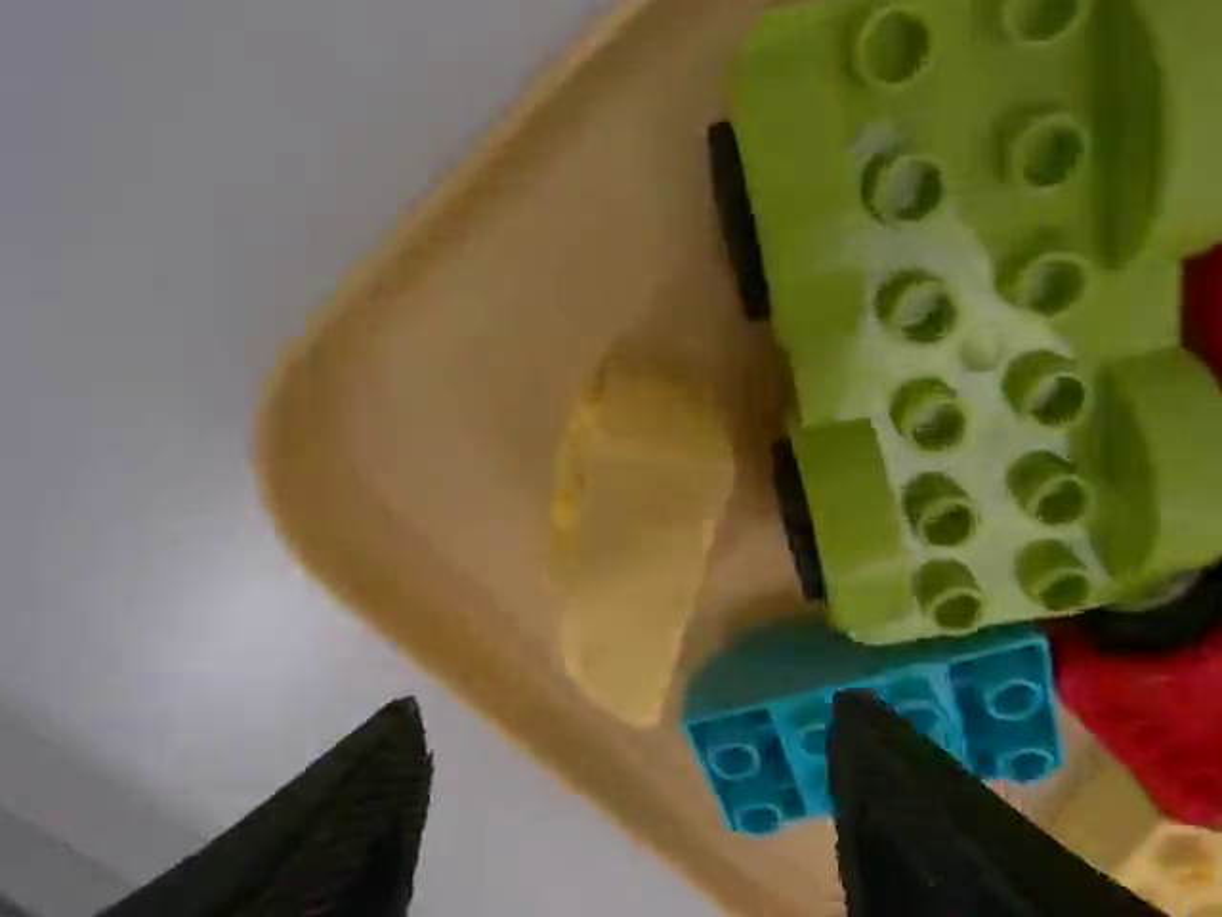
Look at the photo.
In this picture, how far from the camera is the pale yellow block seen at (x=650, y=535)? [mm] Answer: 107 millimeters
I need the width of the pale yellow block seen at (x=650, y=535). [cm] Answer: 2.6 centimeters
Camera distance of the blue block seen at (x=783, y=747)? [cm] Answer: 13.9 centimeters
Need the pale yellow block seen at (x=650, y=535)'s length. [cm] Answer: 5.2 centimeters
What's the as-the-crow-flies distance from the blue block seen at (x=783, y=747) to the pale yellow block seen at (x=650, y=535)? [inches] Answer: 2.3 inches
